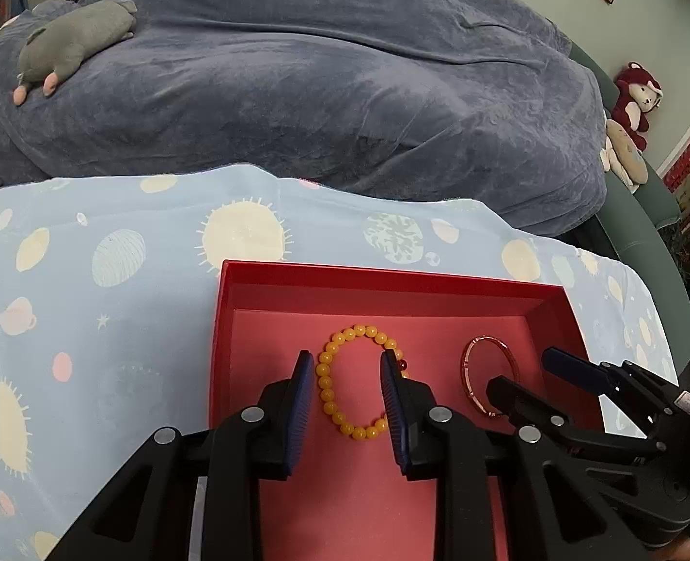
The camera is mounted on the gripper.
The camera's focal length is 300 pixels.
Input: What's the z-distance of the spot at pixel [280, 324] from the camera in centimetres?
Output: Around 17.1cm.
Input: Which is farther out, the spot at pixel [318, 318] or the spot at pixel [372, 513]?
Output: The farther one is the spot at pixel [318, 318].
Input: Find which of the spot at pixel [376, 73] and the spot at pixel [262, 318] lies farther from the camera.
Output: The spot at pixel [376, 73] sits farther back.
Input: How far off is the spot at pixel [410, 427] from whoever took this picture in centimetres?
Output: 7.6cm or so.
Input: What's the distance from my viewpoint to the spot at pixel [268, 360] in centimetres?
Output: Maybe 15.8cm.
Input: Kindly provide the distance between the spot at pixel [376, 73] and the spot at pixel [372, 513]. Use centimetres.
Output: roughly 74.4cm
